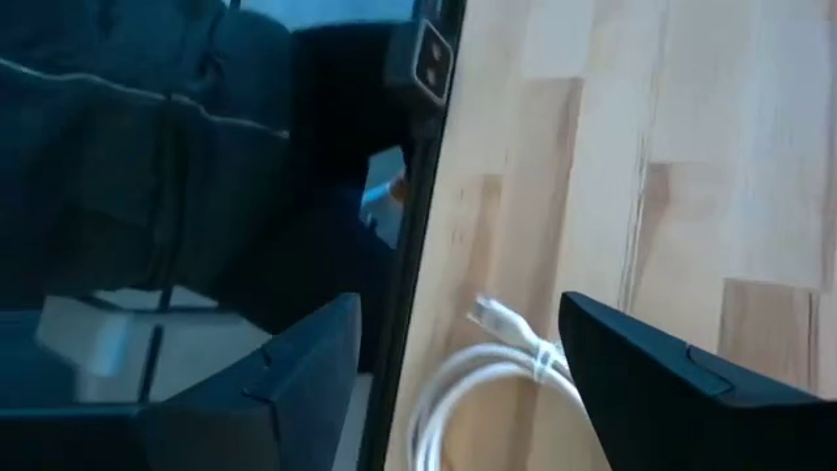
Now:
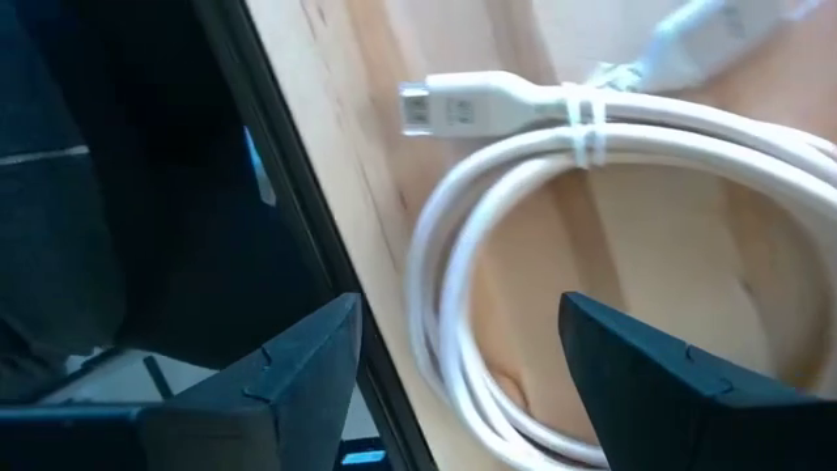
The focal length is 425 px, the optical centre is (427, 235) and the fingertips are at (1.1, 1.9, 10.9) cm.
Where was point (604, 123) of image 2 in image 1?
[550, 367]
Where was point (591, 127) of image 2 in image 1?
[544, 365]
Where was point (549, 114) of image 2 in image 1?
[530, 348]
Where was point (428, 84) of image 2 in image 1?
[490, 303]
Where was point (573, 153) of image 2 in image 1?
[532, 372]
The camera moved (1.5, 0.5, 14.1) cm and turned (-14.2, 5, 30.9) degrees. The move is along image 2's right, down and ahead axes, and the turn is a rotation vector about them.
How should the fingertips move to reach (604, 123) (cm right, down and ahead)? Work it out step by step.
In image 1: (550, 367)
Lens distortion: small
Without the rotation = (550, 367) rotated by (14.2, -5, -30.9) degrees = (530, 193)
Shift in x = 530 - 604 = -74 px
Pixels from centre = 530 - 427 = 103 px
Depth = (focal length · move right - pixels from centre · move ahead) / shift = (425 · 1.5 - 103 · 14.1) / (-74) = (637.5 - 1452.3) / (-74) = -814.8 / (-74) = 11.0 cm
Right of the camera = (x - centre x) · depth / focal length = (604 - 427) · 11.0 / 425 = 4.6 cm
Down from the camera = (y - centre y) · depth / focal length = (123 - 235) · 11.0 / 425 = -2.9 cm
Offset = (right, down, depth) - fingertips = (4.6, -2.9, 11.0) - (1.1, 1.9, 10.9) = (3.5, -4.8, 0.1) cm
Between the fingers? no
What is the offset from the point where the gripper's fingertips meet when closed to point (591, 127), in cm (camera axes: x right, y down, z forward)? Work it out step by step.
In image 1: (544, 365)
Lens distortion: small
Without the rotation = (544, 365) rotated by (14.2, -5, -30.9) degrees = (524, 195)
Shift in y = 195 - 127 = 68 px
Pixels from centre = 195 - 235 = -40 px
Depth = (focal length · move down - pixels from centre · move ahead) / shift = (425 · 0.5 - (-40) · 14.1) / 68 = (212.5 - (-564)) / 68 = 776.5 / 68 = 11.4 cm
Right of the camera = (x - centre x) · depth / focal length = (591 - 427) · 11.4 / 425 = 4.4 cm
Down from the camera = (y - centre y) · depth / focal length = (127 - 235) · 11.4 / 425 = -2.9 cm
Offset = (right, down, depth) - fingertips = (4.4, -2.9, 11.4) - (1.1, 1.9, 10.9) = (3.3, -4.8, 0.5) cm
Between the fingers? no
